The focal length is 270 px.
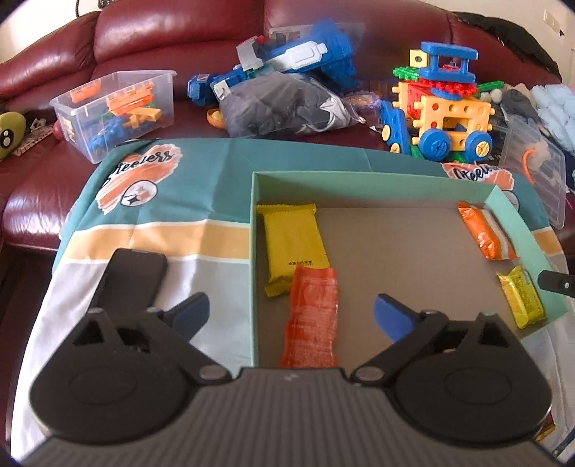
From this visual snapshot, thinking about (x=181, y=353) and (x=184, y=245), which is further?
(x=184, y=245)

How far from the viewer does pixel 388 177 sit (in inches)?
12.37

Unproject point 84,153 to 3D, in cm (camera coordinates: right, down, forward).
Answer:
(-50.0, -18.9, 48.7)

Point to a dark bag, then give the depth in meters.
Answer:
[284,107], 0.506 meters

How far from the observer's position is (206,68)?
719mm

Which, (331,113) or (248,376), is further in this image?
(331,113)

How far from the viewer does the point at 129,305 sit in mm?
228

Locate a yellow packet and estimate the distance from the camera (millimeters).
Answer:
[293,240], 276 millimeters

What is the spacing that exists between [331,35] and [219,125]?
369mm

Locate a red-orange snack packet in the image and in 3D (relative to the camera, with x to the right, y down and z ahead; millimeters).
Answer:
(311, 319), at (19, 76, 221)

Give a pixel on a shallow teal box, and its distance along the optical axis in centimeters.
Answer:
(252, 223), 24.6 centimeters

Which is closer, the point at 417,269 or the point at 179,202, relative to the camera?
the point at 417,269

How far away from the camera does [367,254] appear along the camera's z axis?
11.69 inches

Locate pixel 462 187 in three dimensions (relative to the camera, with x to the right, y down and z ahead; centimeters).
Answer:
(25.5, -6.5, 33.3)

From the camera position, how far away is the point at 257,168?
1.270 feet

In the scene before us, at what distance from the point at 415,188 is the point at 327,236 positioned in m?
0.143

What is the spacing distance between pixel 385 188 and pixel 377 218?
0.041 meters

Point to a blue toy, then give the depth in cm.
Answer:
(287, 60), 58.5 cm

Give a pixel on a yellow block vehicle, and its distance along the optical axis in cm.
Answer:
(442,115), 44.0 cm

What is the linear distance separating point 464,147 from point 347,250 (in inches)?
16.58

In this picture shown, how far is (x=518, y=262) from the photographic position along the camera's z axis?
0.951 ft

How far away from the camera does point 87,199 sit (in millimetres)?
348

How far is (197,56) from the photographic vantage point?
71.7 cm
